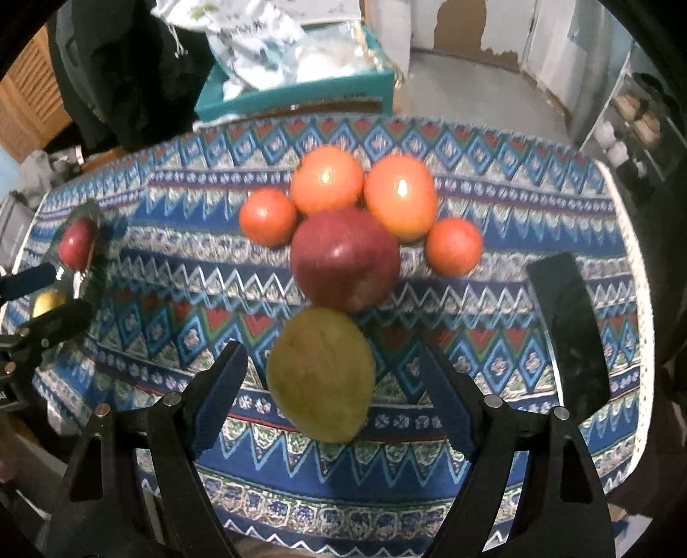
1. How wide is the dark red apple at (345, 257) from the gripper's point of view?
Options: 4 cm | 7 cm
7 cm
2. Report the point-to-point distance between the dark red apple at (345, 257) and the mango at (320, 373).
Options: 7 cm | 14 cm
7 cm
